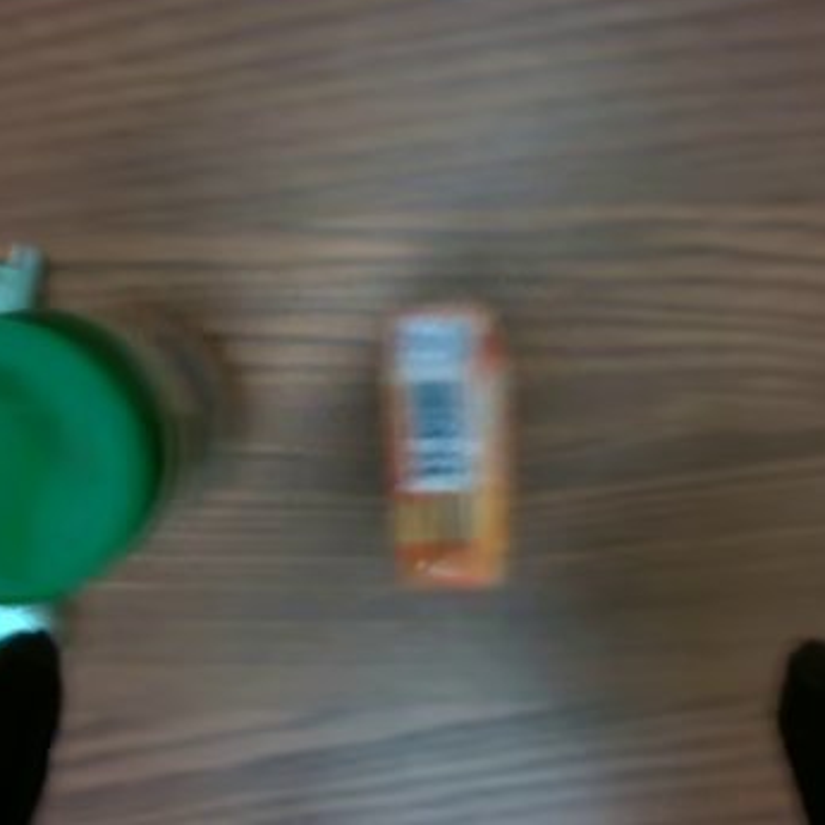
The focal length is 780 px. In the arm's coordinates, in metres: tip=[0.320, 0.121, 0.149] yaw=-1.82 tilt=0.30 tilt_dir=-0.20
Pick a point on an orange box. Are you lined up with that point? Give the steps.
Orange box: at (445, 374)
Going straight down, the gripper lands at: (434, 476)
Error right in the picture ≈ 0.003 m
Error up in the picture ≈ 0.026 m
Picture right, in the arm's axes = (cos(yaw), sin(yaw)) = (cos(-1.82), sin(-1.82)) = (-0.247, -0.969)
Picture up, in the arm's axes = (-sin(yaw), cos(yaw)) = (0.969, -0.247)
Move = error right × picture right + error up × picture up = 0.003 × (-0.247, -0.969) + 0.026 × (0.969, -0.247) = (0.024, -0.009) m
Goal = tip + move = (0.320, 0.121) + (0.024, -0.009) = (0.344, 0.112) m
Length of the move = √(0.024² + (-0.009)²) = 0.026 m
Lined up (within 0.02 m)? 0.026 ≥ 0.02, so no
